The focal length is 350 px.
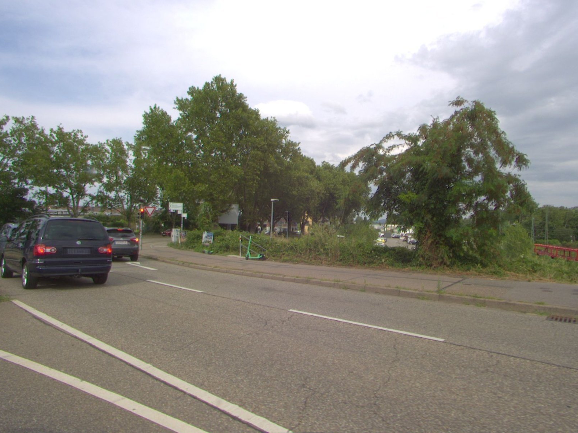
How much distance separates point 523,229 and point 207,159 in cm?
4303

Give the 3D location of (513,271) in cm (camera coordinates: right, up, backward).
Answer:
(702, -166, -1064)

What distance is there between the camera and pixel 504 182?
10.3 meters

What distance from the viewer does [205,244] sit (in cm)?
2341

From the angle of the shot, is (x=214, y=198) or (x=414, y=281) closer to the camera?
(x=414, y=281)

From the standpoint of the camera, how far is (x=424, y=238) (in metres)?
12.6

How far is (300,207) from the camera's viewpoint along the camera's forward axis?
5855 cm

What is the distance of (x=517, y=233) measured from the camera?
4675 centimetres

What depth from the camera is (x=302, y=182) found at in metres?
67.8

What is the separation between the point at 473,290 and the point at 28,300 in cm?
971

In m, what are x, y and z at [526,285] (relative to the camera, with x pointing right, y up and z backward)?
(6.29, -1.76, -8.98)

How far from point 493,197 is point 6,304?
41.8 feet

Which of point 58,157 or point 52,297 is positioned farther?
point 58,157

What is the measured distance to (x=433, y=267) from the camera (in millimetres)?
12146

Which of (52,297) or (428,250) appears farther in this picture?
(428,250)

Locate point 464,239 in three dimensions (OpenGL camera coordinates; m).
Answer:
(6.08, -0.76, -11.91)

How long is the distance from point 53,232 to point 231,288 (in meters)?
4.32

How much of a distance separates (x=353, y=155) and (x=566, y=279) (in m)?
8.22

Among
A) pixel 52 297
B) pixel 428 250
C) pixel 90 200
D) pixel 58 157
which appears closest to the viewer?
pixel 52 297

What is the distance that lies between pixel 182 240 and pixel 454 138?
72.1ft

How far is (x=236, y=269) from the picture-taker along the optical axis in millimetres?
13576

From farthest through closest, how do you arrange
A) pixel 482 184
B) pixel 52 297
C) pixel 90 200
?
pixel 90 200 → pixel 482 184 → pixel 52 297

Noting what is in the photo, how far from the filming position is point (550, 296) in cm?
760
